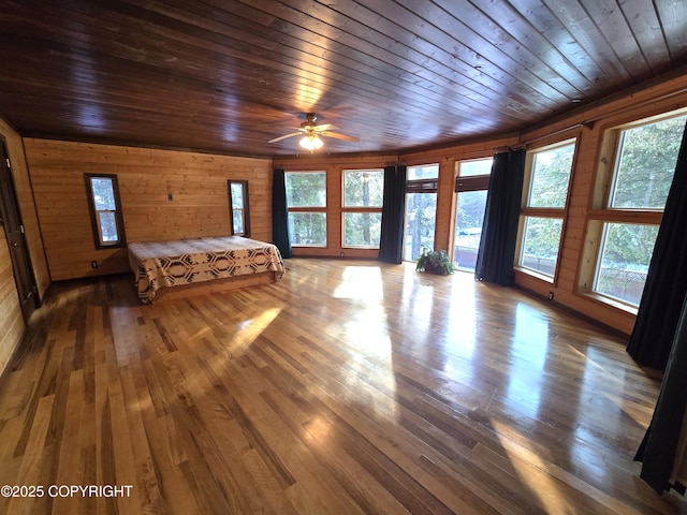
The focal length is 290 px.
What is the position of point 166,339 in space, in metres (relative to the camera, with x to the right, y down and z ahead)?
(-1.82, 0.85, 2.95)

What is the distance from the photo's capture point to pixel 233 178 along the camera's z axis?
6.43 m

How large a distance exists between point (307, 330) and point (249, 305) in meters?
1.22

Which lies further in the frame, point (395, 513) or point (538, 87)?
point (538, 87)

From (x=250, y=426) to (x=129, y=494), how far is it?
0.62 m

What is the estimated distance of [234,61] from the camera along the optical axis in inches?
88.4

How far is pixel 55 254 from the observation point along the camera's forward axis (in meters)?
4.75

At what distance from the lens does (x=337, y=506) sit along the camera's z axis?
52.8 inches

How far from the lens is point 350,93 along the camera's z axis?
293cm

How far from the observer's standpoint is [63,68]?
2.32 metres

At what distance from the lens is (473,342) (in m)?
2.90

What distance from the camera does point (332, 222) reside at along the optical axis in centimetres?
707

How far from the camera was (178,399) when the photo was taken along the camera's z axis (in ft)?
6.74

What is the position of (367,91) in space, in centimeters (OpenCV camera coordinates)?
(24, -167, 288)

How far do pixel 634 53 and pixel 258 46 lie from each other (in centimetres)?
285

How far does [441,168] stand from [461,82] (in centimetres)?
318

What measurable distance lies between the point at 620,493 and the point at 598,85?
3.35 m

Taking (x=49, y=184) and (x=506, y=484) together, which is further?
(x=49, y=184)

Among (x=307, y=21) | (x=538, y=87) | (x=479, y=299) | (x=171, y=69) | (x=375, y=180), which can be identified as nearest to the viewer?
(x=307, y=21)

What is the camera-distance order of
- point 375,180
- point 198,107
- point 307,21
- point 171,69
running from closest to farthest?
point 307,21 < point 171,69 < point 198,107 < point 375,180

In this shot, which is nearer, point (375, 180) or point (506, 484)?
point (506, 484)

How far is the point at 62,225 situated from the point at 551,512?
6.81 m

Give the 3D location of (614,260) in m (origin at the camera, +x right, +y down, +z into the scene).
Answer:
(3.07, 0.03, 3.24)
